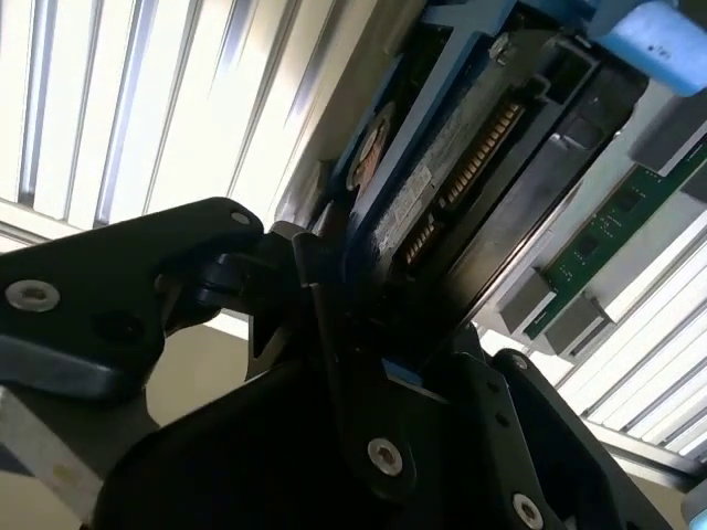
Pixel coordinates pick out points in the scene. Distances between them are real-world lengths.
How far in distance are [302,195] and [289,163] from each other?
1.8 centimetres

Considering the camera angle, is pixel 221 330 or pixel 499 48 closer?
pixel 499 48

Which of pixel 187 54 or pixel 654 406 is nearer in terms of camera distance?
pixel 187 54

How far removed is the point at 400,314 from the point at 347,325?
0.015 m

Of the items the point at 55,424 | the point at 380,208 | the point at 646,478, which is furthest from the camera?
the point at 646,478

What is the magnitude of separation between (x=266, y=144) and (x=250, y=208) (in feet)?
0.125

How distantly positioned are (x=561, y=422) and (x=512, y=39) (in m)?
0.082

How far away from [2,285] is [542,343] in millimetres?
282

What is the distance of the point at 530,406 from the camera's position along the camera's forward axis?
0.102 metres

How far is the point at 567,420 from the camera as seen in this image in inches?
3.81

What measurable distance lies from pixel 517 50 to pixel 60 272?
90 millimetres

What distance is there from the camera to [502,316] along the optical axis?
26.7cm

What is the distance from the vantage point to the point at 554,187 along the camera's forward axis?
77 mm

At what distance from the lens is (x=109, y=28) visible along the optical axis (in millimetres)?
197

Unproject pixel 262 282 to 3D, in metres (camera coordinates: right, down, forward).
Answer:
(-0.022, 0.003, 0.104)

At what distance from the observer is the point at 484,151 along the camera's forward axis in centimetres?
8.5

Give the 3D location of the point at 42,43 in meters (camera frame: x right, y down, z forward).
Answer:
(-0.144, -0.104, 0.200)

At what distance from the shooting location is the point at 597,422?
1.094ft

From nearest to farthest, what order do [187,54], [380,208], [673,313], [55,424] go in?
[55,424], [380,208], [187,54], [673,313]

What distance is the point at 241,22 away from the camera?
0.196m

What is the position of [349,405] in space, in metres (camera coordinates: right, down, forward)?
(-0.001, 0.022, 0.068)

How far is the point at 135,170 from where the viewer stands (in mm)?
232

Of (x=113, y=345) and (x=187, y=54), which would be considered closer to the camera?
(x=113, y=345)
